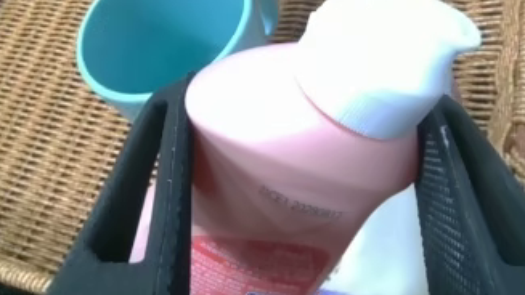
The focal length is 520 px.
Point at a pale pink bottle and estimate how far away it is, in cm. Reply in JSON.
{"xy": [296, 165], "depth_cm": 9.3}
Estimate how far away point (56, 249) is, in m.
0.292
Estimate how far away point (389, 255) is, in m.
0.192
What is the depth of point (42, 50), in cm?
37.1
